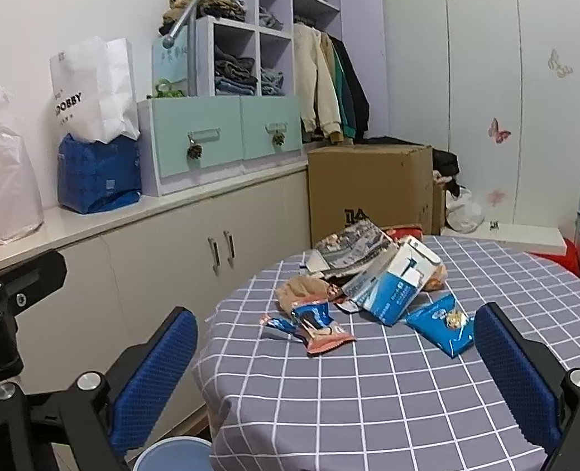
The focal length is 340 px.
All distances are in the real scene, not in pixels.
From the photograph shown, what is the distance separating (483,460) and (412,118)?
1816 millimetres

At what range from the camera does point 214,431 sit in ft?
1.310

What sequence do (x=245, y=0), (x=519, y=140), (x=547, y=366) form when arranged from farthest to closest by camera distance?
(x=519, y=140) > (x=245, y=0) > (x=547, y=366)

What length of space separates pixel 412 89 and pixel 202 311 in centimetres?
153.2

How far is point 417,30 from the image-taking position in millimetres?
1545

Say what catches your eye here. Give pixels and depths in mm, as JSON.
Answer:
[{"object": "table", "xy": [389, 402], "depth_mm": 288}]

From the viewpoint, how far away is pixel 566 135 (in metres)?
1.277

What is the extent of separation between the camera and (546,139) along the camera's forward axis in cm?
135.0

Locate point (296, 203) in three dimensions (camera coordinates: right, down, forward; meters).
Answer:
(0.024, -0.130, 1.392)

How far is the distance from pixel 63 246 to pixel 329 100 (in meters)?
1.220

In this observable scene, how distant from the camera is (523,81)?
1.325 meters

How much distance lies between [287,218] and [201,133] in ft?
1.574

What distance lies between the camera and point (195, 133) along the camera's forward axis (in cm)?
105.3

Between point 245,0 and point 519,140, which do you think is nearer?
point 245,0

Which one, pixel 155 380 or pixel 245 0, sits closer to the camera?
pixel 155 380

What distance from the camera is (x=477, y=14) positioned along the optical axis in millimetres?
1330

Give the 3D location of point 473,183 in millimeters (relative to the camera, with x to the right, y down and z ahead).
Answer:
(981, -274, 1656)

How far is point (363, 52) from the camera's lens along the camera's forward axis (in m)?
1.691
